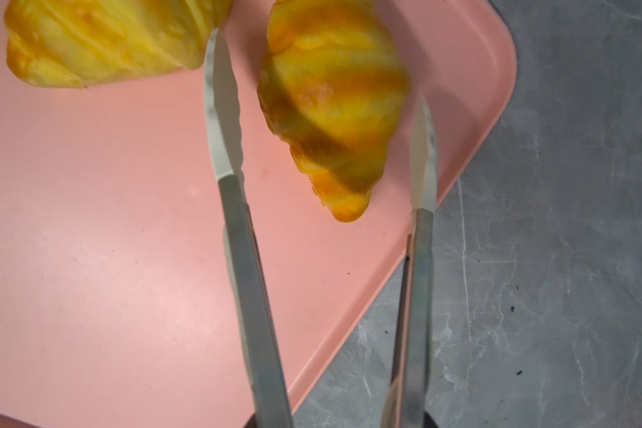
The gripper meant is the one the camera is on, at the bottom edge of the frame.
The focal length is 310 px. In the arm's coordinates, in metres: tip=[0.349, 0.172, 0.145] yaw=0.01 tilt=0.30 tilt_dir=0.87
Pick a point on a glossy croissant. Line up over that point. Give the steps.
Glossy croissant: pixel (87, 35)
Where the gripper would land: (297, 282)
Error right in the image: about -0.090 m
Error up in the image: about 0.124 m
Image right, in the arm's axes = (cos(yaw), sin(yaw)) = (cos(0.01), sin(0.01)) = (1.000, 0.010)
Image up, in the arm's axes = (-sin(yaw), cos(yaw)) = (-0.010, 1.000)
Move = error right * image right + error up * image up = -0.090 * (1.000, 0.010) + 0.124 * (-0.010, 1.000) = (-0.091, 0.123) m
New position = tip + move = (0.349, 0.172) + (-0.091, 0.123) = (0.258, 0.295) m
Length of the move = sqrt((-0.091)^2 + 0.123^2) = 0.153 m
Lined up to begin with (within 0.02 m)? 0.153 >= 0.02, so no
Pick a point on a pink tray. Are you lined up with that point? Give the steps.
Pink tray: pixel (59, 344)
Where the gripper would land: (297, 282)
Error right in the image: about -0.150 m
Error up in the image: about -0.026 m
Image right, in the arm's axes = (cos(yaw), sin(yaw)) = (cos(0.01), sin(0.01)) = (1.000, 0.010)
Image up, in the arm's axes = (-sin(yaw), cos(yaw)) = (-0.010, 1.000)
Move = error right * image right + error up * image up = -0.150 * (1.000, 0.010) + (-0.026) * (-0.010, 1.000) = (-0.150, -0.028) m
New position = tip + move = (0.349, 0.172) + (-0.150, -0.028) = (0.199, 0.144) m
Length of the move = sqrt((-0.150)^2 + (-0.028)^2) = 0.153 m
Lined up (within 0.02 m)? 0.153 >= 0.02, so no
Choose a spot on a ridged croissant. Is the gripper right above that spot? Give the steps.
Ridged croissant: pixel (334, 76)
Where the gripper would land: (297, 282)
Error right in the image: about 0.015 m
Error up in the image: about 0.112 m
Image right, in the arm's axes = (cos(yaw), sin(yaw)) = (cos(0.01), sin(0.01)) = (1.000, 0.010)
Image up, in the arm's axes = (-sin(yaw), cos(yaw)) = (-0.010, 1.000)
Move = error right * image right + error up * image up = 0.015 * (1.000, 0.010) + 0.112 * (-0.010, 1.000) = (0.014, 0.112) m
New position = tip + move = (0.349, 0.172) + (0.014, 0.112) = (0.363, 0.284) m
Length of the move = sqrt(0.014^2 + 0.112^2) = 0.113 m
Lined up (within 0.02 m)? 0.113 >= 0.02, so no
